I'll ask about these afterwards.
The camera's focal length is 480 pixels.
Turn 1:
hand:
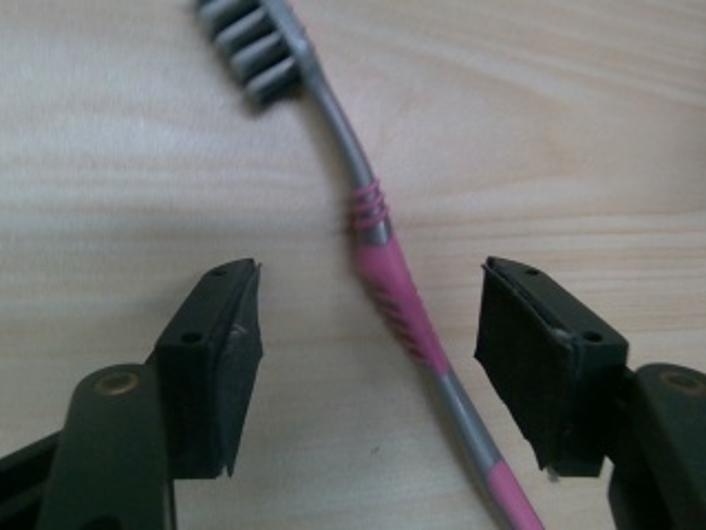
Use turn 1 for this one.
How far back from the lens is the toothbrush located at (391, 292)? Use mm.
117 millimetres
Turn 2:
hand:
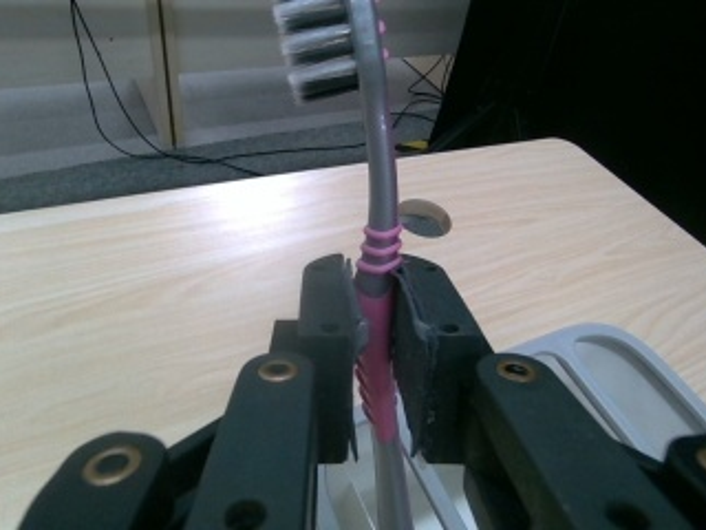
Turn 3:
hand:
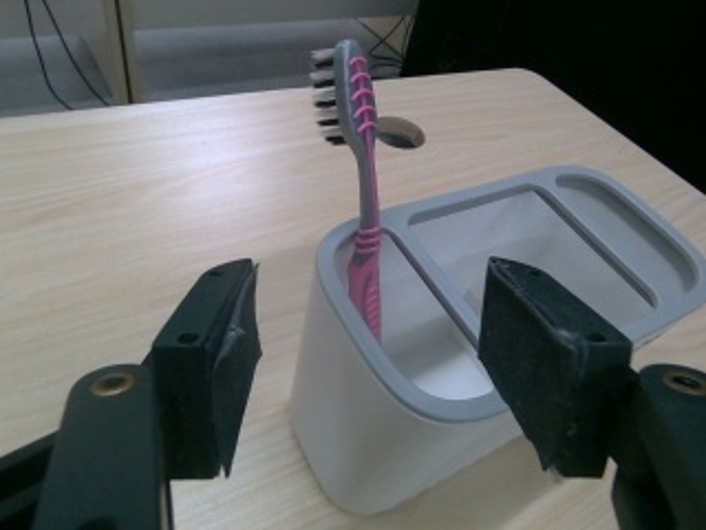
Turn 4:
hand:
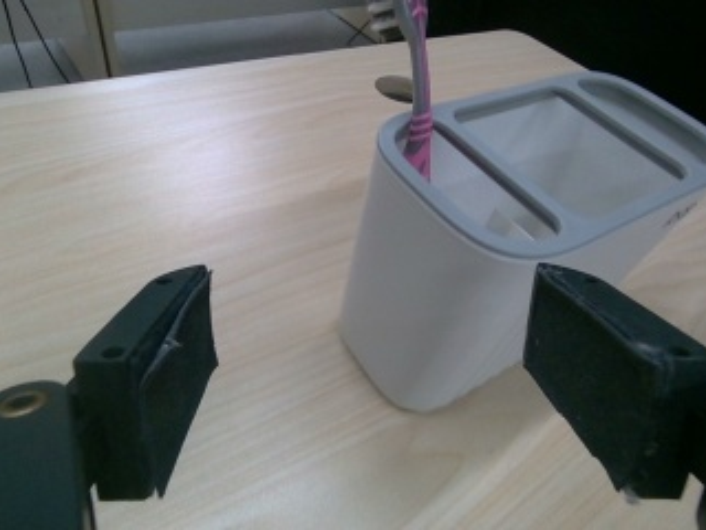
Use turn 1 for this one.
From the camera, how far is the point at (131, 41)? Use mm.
100 millimetres
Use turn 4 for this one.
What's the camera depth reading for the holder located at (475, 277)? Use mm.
147 millimetres
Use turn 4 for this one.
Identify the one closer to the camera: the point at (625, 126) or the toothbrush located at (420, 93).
the toothbrush located at (420, 93)
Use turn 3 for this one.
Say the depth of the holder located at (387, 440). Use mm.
146 millimetres
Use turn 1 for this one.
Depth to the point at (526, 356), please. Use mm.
85 millimetres
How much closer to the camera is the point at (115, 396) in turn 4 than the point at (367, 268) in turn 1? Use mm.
52 millimetres
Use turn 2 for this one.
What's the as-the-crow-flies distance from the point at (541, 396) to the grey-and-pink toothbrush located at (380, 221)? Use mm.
43 millimetres
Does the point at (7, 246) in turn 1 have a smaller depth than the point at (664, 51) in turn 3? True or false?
true
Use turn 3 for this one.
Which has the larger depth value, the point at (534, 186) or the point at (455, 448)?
the point at (534, 186)
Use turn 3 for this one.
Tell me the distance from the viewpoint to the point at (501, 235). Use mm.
222 millimetres
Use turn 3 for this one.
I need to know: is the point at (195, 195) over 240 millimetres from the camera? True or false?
true
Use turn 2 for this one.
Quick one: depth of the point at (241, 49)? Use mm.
1359 millimetres
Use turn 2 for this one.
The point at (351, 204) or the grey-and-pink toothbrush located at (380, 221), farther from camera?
the point at (351, 204)
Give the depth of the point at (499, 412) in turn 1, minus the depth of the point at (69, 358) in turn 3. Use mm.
-78 millimetres
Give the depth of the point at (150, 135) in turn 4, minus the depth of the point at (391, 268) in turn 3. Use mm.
146 millimetres
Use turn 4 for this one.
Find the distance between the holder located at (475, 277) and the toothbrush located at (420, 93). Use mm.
69 millimetres
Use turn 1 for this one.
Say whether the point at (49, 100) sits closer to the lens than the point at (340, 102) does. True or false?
true
